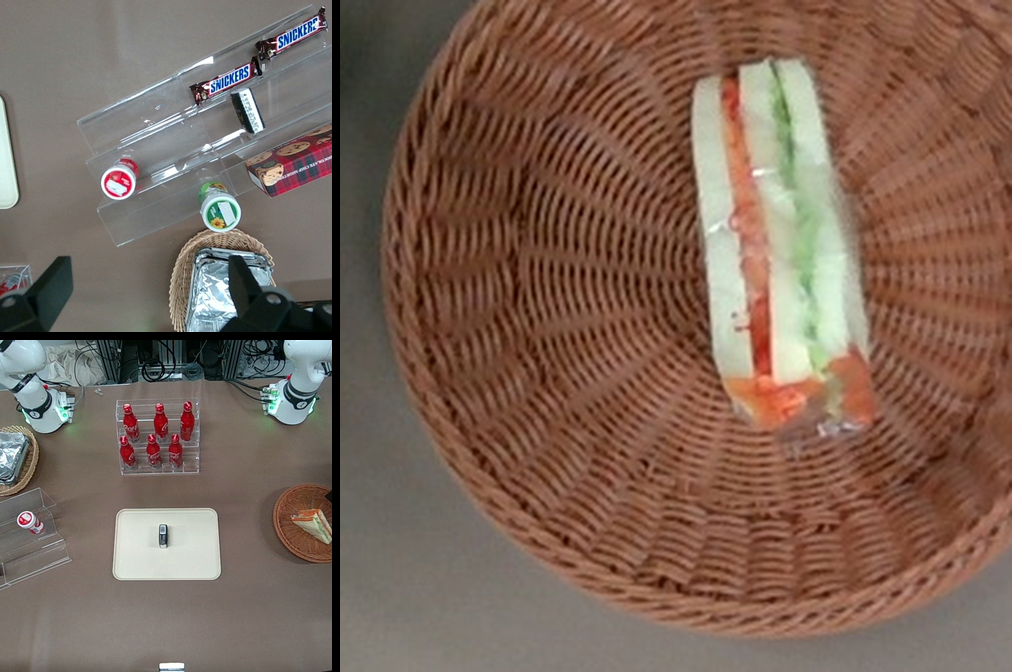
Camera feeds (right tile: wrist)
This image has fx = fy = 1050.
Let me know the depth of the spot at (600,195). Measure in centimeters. 45.8 centimeters
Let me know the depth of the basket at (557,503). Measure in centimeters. 46.0 centimeters
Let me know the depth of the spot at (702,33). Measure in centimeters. 43.7 centimeters
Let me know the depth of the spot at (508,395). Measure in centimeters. 46.8 centimeters
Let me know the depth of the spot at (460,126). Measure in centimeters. 43.6 centimeters
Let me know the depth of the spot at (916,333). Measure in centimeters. 43.3 centimeters
